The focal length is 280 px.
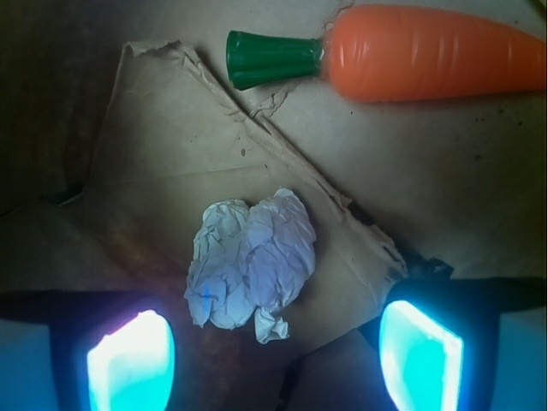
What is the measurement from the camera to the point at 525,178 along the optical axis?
0.104 m

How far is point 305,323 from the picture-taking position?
0.480 feet

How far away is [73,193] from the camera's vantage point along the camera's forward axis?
0.152m

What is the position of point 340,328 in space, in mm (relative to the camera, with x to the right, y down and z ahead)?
(41, 61, 142)

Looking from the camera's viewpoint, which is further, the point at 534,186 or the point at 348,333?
the point at 348,333

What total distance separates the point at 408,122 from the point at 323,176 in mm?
41

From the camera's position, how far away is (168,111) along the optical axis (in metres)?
0.132

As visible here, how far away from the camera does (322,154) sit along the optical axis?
4.96 inches

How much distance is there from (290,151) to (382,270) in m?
0.066

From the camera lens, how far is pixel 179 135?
0.135 meters

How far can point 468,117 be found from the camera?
105 millimetres

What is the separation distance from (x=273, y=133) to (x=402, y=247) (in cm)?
7.8

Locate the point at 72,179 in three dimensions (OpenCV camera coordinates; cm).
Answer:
(-10.2, -1.6, 14.9)

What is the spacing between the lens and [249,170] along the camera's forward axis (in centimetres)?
13.3

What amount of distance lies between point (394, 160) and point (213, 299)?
0.306 feet

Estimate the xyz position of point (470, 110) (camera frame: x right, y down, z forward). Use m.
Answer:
(0.083, -0.039, 0.105)

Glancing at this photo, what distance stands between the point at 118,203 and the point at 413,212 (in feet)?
0.485

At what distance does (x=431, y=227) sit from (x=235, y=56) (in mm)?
107

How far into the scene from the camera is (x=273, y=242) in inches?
4.38
